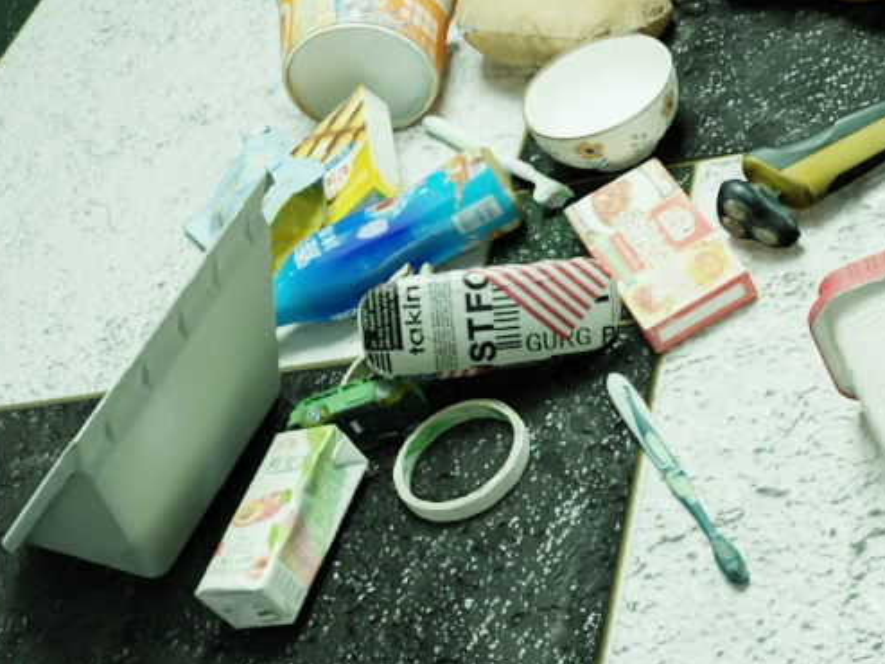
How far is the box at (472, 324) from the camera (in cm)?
104.6
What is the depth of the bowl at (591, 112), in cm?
117.9
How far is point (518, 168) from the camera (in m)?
1.222
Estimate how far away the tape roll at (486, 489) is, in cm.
101.2
